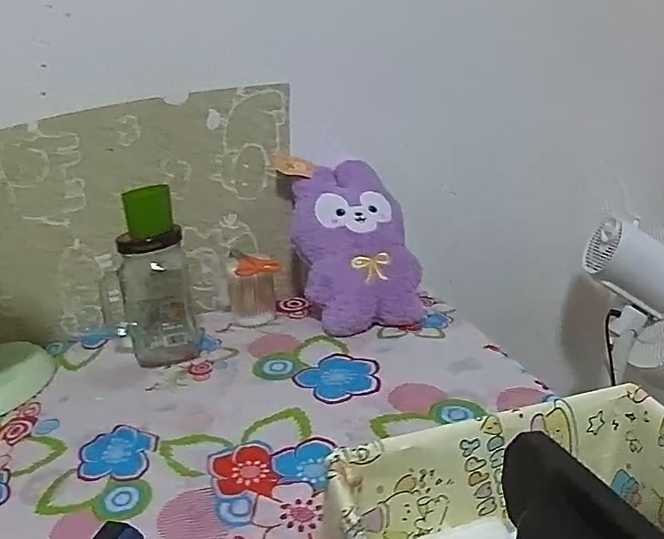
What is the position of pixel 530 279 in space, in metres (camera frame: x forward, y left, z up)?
(0.858, -0.315, -0.011)

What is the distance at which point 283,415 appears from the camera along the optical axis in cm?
47.4

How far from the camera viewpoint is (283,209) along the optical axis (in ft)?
2.374

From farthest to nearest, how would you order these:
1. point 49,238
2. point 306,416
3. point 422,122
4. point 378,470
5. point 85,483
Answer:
point 422,122 → point 49,238 → point 306,416 → point 85,483 → point 378,470

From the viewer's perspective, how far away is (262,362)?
0.571 metres

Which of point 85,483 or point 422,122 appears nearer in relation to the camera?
point 85,483

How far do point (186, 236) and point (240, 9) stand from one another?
0.295m

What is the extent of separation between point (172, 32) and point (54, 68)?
148 millimetres

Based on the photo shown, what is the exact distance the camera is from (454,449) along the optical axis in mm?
270

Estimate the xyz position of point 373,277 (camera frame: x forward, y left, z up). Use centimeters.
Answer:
(62.0, -4.6, -0.8)

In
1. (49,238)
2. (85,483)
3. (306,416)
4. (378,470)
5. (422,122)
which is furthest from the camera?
(422,122)

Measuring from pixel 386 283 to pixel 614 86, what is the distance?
1.764 feet

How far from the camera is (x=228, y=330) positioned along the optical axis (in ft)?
2.168

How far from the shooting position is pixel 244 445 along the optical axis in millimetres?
435

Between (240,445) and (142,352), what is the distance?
0.199 metres

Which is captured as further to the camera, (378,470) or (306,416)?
(306,416)

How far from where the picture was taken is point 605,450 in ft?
0.981

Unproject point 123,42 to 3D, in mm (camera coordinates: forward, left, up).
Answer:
(608, 251, 284)

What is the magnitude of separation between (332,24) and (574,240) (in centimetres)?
51.0

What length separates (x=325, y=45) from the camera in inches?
26.65

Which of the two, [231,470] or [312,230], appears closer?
[231,470]

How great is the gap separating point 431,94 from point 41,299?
580mm

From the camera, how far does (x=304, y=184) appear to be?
68.3 cm
